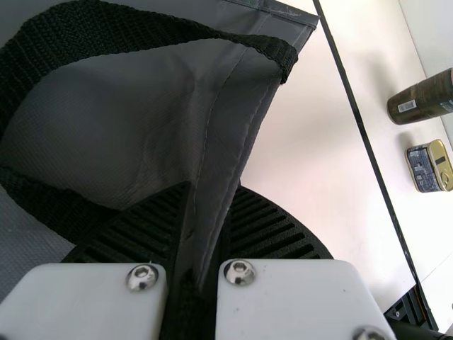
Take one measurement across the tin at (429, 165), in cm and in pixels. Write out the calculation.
Real size ≈ 9.1 cm
Edges: (423, 145), (438, 190)
Apparent size = √((438 − 423)² + (190 − 145)²) = 47 px
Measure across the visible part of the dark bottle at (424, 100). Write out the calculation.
Real size ≈ 6.9 cm
Edges: (417, 83), (432, 117)
Apparent size = √((432 − 417)² + (117 − 83)²) = 37 px
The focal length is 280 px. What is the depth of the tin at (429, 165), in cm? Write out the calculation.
Depth = focal length × real size / apparent size = 280 × 9.1 / 47 = 54.2 cm
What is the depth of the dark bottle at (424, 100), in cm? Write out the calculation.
Depth = focal length × real size / apparent size = 280 × 6.9 / 37 = 52.2 cm
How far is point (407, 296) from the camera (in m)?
0.484
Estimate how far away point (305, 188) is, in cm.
40.7
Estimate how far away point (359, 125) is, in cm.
50.0
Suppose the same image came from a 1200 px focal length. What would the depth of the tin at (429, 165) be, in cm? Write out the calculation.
Depth = focal length × real size / apparent size = 1200 × 9.1 / 47 = 232.3 cm
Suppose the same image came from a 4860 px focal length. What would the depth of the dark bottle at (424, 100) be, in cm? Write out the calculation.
Depth = focal length × real size / apparent size = 4860 × 6.9 / 37 = 906.3 cm
